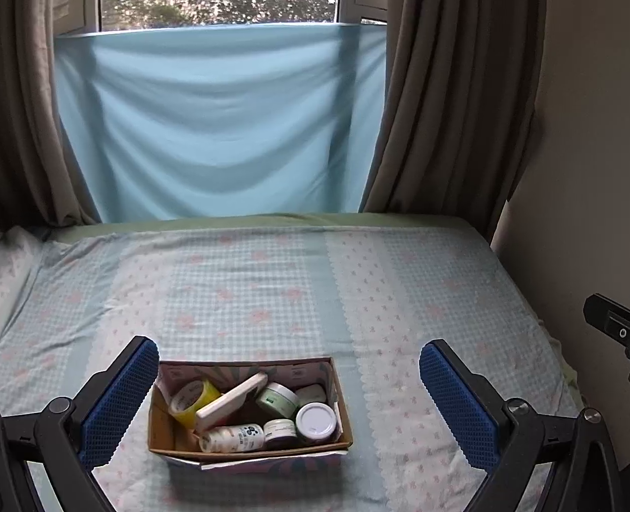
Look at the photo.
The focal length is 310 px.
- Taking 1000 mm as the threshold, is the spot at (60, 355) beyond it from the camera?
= no
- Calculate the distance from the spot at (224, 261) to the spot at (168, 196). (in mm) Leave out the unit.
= 401
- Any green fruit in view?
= no
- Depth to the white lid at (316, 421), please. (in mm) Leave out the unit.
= 506
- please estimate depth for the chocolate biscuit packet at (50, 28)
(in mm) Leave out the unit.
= no chocolate biscuit packet in view
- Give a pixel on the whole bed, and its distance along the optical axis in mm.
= (391, 296), 857 mm
